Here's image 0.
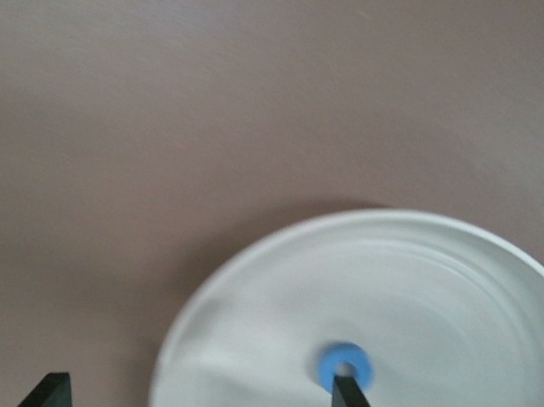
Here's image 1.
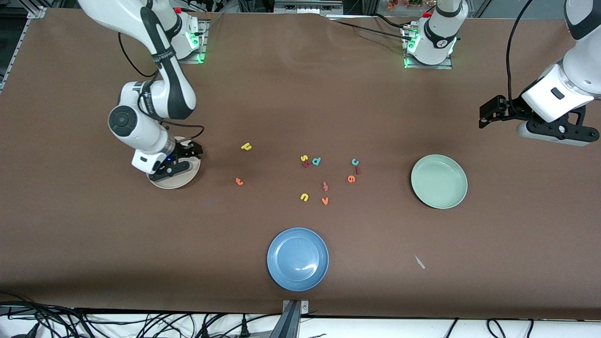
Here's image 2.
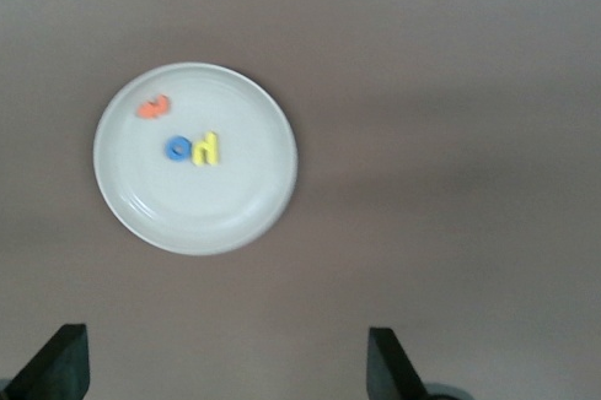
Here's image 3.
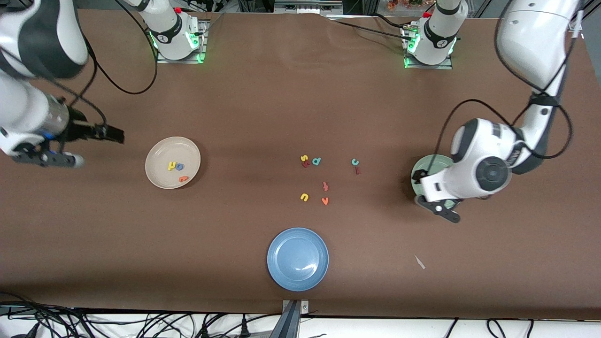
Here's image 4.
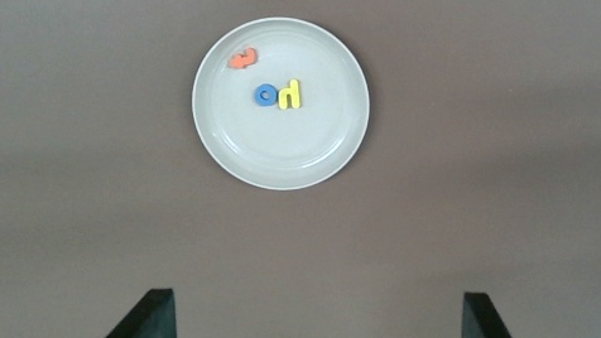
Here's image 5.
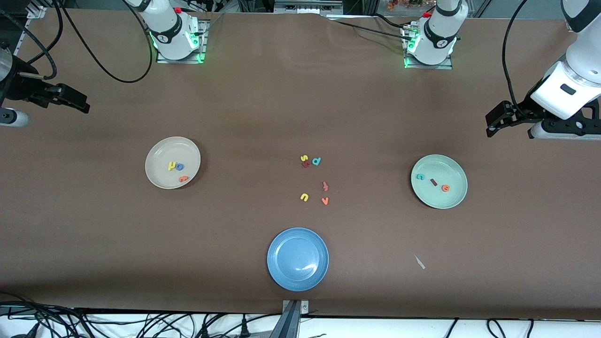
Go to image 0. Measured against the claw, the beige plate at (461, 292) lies right.
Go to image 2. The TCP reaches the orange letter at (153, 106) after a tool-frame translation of 0.09 meters to the left, 0.08 meters up and 0.32 meters forward.
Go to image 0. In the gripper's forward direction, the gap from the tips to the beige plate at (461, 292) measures 0.04 meters.
